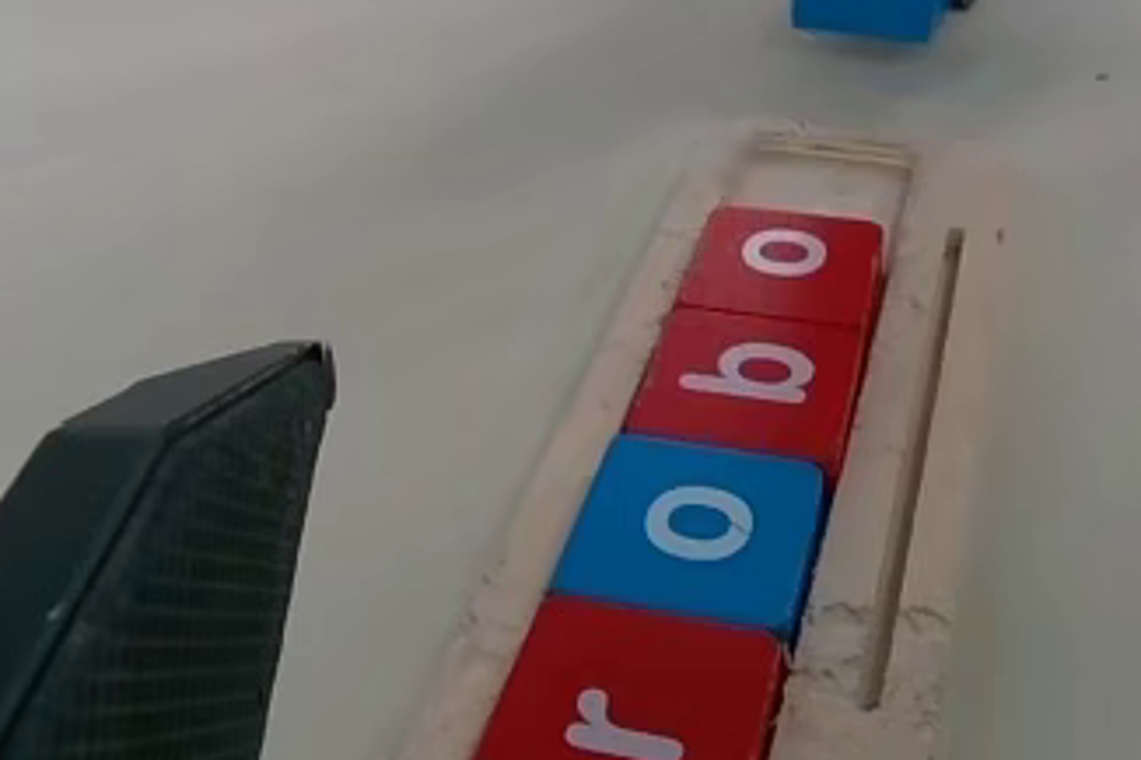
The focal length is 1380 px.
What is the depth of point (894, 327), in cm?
21.4
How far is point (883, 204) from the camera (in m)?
0.248
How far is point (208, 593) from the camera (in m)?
0.075
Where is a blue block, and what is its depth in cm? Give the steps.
Pixel: (698, 534)
Edge pixels: (582, 506), (808, 554)
Size in the image = sqrt((808 - 582)^2 + (554 - 506)^2) = 231 px
True size: about 2.9 cm
Depth = focal length * true size / size in the image = 1380 * 2.9 / 231 = 17.3 cm
